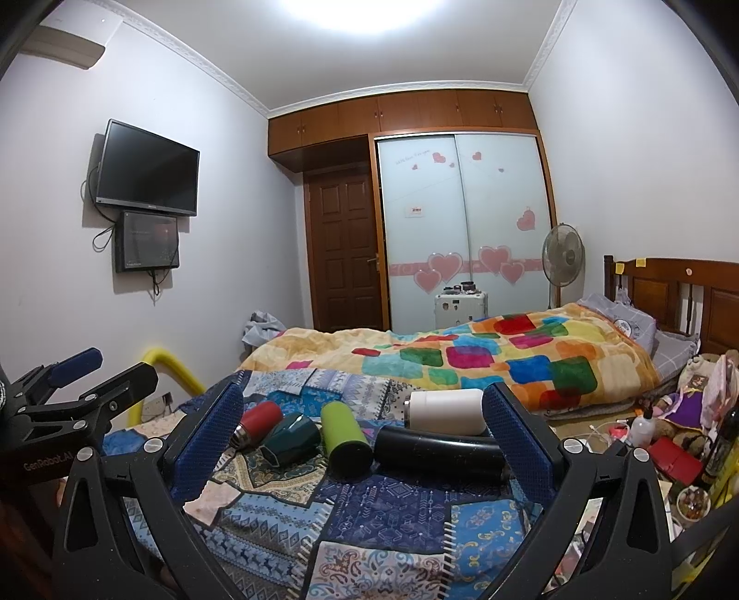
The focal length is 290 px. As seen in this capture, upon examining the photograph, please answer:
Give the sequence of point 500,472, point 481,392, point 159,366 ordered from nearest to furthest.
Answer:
point 500,472 → point 481,392 → point 159,366

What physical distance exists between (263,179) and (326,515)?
8.820ft

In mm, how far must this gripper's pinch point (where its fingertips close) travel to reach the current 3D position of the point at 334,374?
701

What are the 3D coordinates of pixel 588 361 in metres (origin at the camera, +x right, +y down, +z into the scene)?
(0.754, 0.184, 0.714)

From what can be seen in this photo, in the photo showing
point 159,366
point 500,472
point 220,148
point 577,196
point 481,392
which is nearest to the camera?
point 500,472

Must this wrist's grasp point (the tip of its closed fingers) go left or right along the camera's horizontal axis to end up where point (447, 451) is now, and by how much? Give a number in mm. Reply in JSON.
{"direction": "right", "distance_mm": 112}

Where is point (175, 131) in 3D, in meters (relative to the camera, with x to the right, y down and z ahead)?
(-1.155, -1.082, 1.241)

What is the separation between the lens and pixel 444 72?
1784 mm

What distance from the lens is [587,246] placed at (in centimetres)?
150.2

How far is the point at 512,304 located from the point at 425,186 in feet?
4.04

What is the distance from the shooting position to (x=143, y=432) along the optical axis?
20.73 inches

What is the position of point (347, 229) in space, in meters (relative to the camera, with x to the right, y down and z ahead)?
(-0.150, -0.820, 2.988)

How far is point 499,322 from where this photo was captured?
1.19 metres

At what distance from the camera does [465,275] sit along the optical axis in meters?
2.22

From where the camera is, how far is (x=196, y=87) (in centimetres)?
130.2

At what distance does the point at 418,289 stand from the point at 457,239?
52.9 centimetres

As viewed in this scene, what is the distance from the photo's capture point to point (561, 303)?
6.402 feet

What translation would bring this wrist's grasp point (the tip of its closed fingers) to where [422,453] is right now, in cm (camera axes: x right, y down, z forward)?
(8.1, 16.1, 21.3)

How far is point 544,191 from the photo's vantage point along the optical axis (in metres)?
1.94

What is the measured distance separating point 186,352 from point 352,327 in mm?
1917

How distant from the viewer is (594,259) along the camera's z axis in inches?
56.40

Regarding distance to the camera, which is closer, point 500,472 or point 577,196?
point 500,472

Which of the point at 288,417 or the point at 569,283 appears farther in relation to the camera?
the point at 569,283

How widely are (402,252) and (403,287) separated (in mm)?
297

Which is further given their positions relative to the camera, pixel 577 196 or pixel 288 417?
pixel 577 196

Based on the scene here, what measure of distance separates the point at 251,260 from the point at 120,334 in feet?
4.36

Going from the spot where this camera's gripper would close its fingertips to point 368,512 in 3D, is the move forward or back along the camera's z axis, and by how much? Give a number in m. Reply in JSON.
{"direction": "forward", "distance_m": 0.155}
